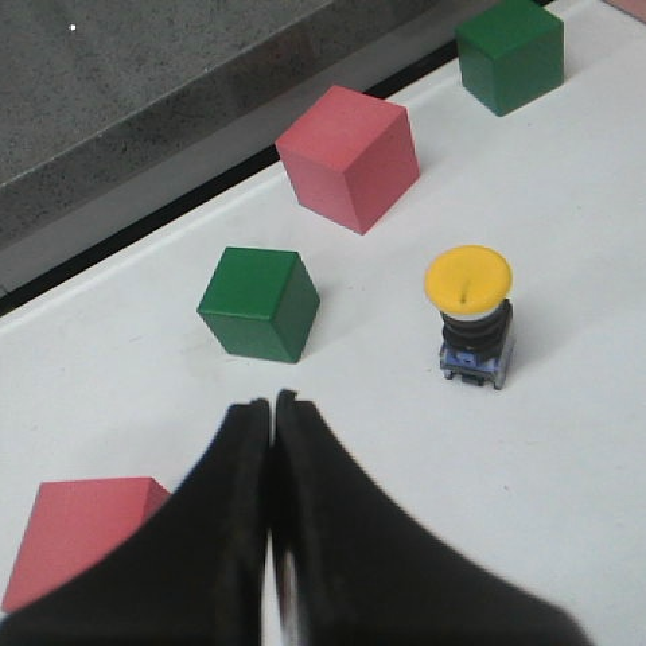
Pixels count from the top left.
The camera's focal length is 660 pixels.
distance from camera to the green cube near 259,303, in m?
0.359

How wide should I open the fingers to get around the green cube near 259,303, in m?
0.066

